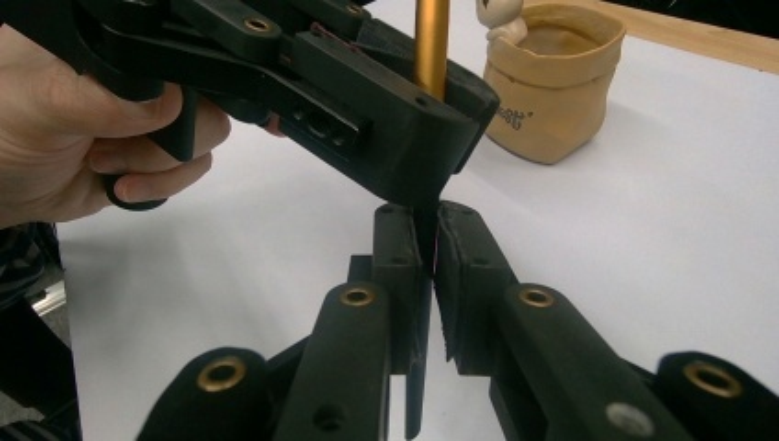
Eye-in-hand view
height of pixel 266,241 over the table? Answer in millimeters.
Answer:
0 mm.
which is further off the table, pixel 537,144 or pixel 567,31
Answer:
Pixel 567,31.
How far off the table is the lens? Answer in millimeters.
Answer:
191 mm.
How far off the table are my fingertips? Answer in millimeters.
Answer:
101 mm.
